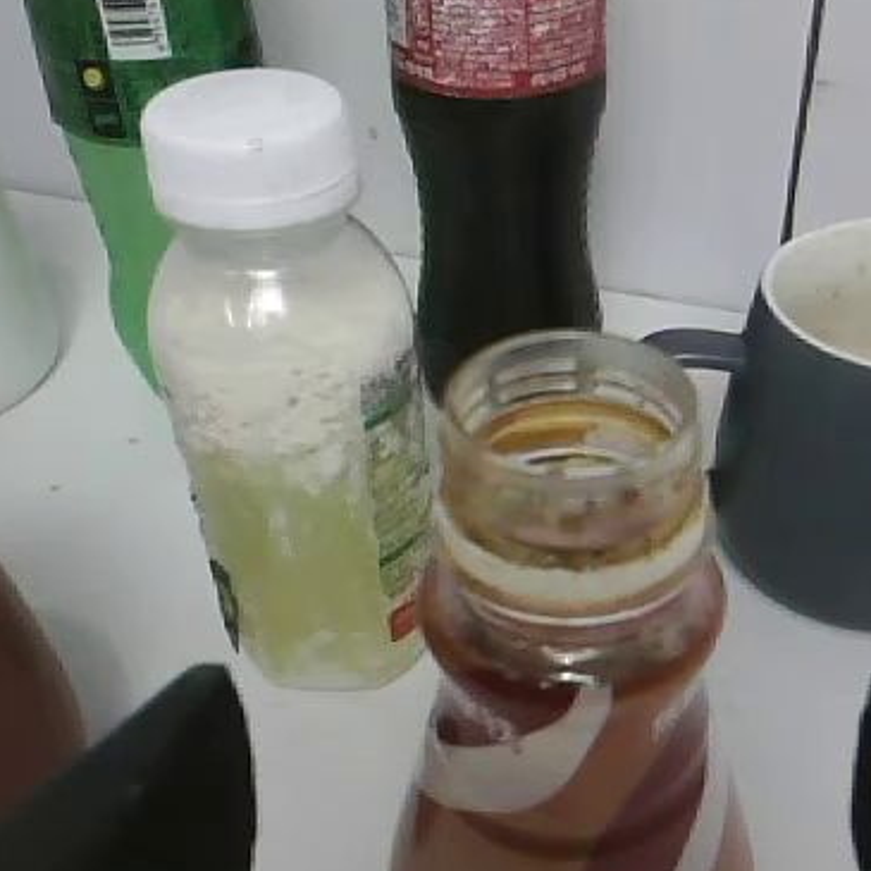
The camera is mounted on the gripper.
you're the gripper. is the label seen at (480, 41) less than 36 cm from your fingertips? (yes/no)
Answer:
Yes.
